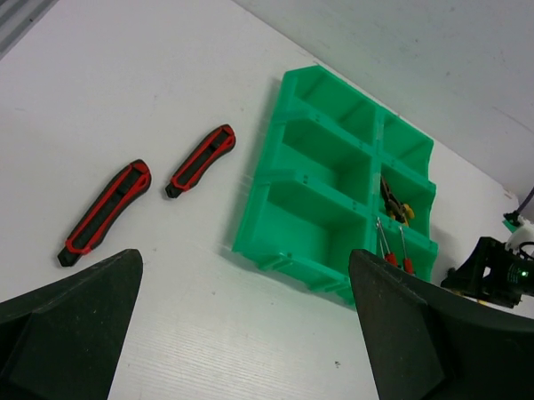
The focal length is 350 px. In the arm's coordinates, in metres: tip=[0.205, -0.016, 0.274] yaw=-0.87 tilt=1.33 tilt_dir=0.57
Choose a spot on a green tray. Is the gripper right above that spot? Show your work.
Green tray: at (314, 208)
Where the gripper would land: (142, 326)
Error right in the picture ≈ 0.220 m
Error up in the picture ≈ 0.174 m
Picture right, in the arm's axes = (cos(yaw), sin(yaw)) = (cos(-0.87), sin(-0.87)) = (0.645, -0.764)
Picture up, in the arm's axes = (-sin(yaw), cos(yaw)) = (0.764, 0.645)
Move = error right × picture right + error up × picture up = 0.220 × (0.645, -0.764) + 0.174 × (0.764, 0.645) = (0.275, -0.056) m
New position = tip + move = (0.205, -0.016) + (0.275, -0.056) = (0.480, -0.072) m
Distance to move = √(0.275² + (-0.056)²) = 0.281 m
Lined up (within 0.02 m)? 0.281 ≥ 0.02, so no
